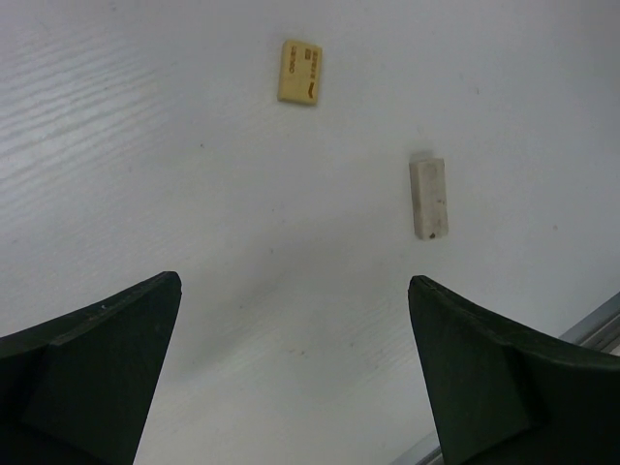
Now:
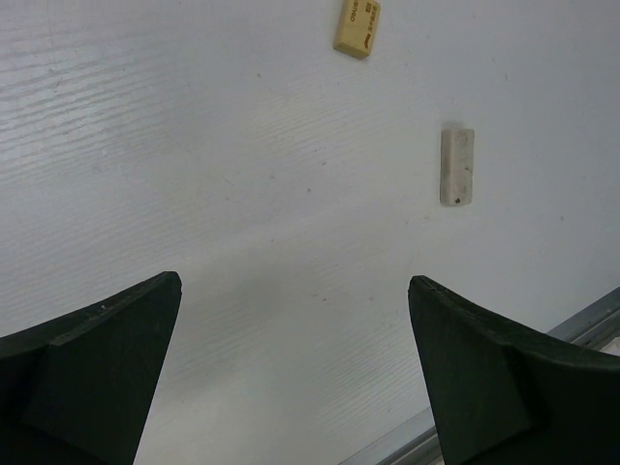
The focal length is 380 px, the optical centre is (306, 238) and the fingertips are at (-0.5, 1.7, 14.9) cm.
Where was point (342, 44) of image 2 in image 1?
[285, 98]
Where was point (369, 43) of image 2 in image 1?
[314, 91]
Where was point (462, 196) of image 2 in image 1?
[437, 230]
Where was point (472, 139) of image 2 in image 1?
[442, 169]
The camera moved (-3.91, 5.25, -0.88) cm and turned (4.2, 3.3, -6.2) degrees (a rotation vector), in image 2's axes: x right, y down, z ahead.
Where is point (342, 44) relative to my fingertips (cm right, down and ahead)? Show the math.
Same point in image 1: (285, 98)
Lens distortion: small
Without the rotation = (285, 98) rotated by (-4.2, -3.3, 6.2) degrees = (277, 126)
Disparity in y = 126 - 44 = 82 px
Pixels from centre = 126 - 238 = -112 px
Depth = (focal length · move down - pixels from centre · move ahead) / disparity = (380 · 5.25 - (-112) · (-0.88)) / 82 = (1995 - 98.56) / 82 = 1896.44 / 82 = 23.1 cm
Right of the camera = (x - centre x) · depth / focal length = (342 - 306) · 23.1 / 380 = 2.2 cm
Down from the camera = (y - centre y) · depth / focal length = (44 - 238) · 23.1 / 380 = -11.8 cm
From the fingertips = (right, down, depth) - fingertips = (2.2, -11.8, 23.1) - (-0.5, 1.7, 14.9) = (2.7, -13.5, 8.2) cm
Between the fingers? no
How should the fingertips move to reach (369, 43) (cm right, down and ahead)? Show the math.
Same point in image 1: (314, 91)
Lens distortion: small
Without the rotation = (314, 91) rotated by (-4.2, -3.3, 6.2) degrees = (306, 123)
Disparity in y = 123 - 43 = 80 px
Pixels from centre = 123 - 238 = -115 px
Depth = (focal length · move down - pixels from centre · move ahead) / disparity = (380 · 5.25 - (-115) · (-0.88)) / 80 = (1995 - 101.2) / 80 = 1893.8 / 80 = 23.7 cm
Right of the camera ≈ 4.0 cm
Down from the camera ≈ -12.3 cm
From the fingertips = (right, down, depth) - fingertips = (4.0, -12.3, 23.7) - (-0.5, 1.7, 14.9) = (4.5, -14.0, 8.8) cm
Between the fingers? no
